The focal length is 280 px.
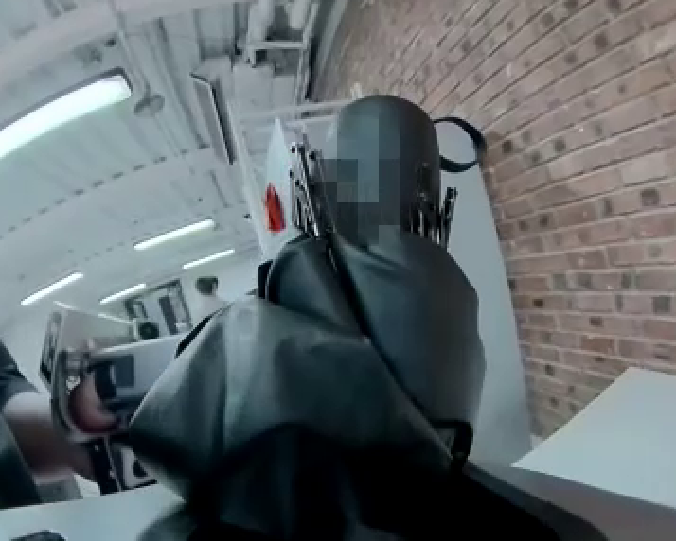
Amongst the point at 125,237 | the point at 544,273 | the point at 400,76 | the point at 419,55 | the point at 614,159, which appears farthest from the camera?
the point at 125,237

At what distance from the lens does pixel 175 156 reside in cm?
279.7

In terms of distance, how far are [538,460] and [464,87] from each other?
104.0 centimetres

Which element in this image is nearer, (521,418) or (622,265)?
(622,265)

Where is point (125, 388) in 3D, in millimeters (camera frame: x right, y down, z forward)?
(-133, 68, 149)

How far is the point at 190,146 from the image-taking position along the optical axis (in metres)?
2.757

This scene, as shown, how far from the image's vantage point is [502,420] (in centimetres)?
75.0

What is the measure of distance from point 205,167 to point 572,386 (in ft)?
11.669

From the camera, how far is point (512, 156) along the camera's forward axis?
0.730 m

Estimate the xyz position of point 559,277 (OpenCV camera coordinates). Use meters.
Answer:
(0.613, -0.001, 0.666)

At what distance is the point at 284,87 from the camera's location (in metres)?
1.952

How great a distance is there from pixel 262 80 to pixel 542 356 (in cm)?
222.4

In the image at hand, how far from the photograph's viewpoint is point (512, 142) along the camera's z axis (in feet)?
2.353

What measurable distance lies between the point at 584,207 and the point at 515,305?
40.8 centimetres

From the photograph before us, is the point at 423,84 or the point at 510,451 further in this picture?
the point at 423,84

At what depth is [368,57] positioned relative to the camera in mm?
1287

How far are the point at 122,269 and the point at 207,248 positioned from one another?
52.67 inches

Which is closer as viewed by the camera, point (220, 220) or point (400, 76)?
point (400, 76)

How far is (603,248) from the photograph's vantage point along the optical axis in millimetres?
527

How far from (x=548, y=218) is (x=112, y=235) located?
15.933 feet

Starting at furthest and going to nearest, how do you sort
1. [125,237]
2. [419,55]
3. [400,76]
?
[125,237], [400,76], [419,55]

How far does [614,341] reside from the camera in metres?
0.521

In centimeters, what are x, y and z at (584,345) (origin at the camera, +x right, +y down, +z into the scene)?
(68.9, 18.9, 61.6)
